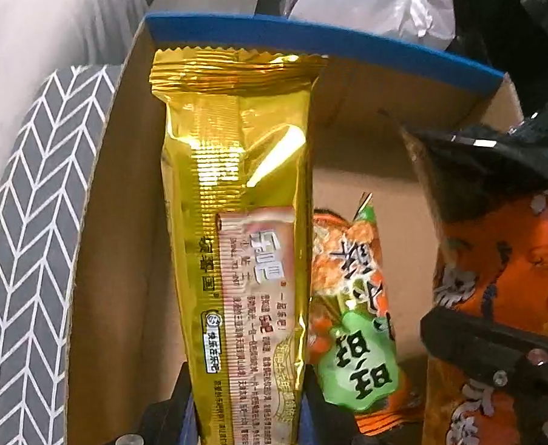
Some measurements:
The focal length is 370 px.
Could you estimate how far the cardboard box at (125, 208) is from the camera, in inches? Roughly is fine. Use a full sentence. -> The z-distance from the camera to the cardboard box at (125, 208) is 8 inches.
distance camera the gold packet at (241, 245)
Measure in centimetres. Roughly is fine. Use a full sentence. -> The gold packet at (241, 245) has a depth from the camera of 8 centimetres.
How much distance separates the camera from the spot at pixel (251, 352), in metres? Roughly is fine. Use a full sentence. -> The spot at pixel (251, 352) sits 0.09 metres from the camera.
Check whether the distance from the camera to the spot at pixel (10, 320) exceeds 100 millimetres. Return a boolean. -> true
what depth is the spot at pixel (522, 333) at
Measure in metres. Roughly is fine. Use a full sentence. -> Measured from the camera, the spot at pixel (522, 333) is 0.08 metres away.
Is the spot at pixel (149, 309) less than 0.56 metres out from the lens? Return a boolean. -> true
